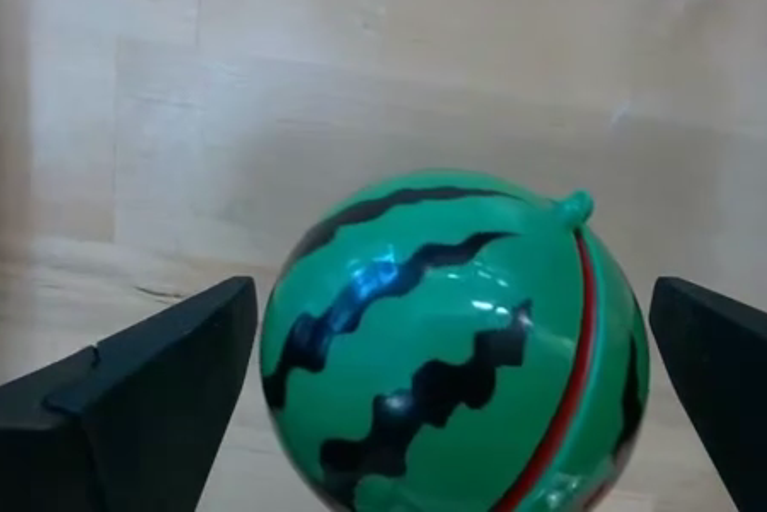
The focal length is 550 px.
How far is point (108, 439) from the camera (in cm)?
6.2
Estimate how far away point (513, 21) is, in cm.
11.2
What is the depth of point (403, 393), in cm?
7.8
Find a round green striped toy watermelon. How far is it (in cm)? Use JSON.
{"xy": [454, 345], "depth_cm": 7.8}
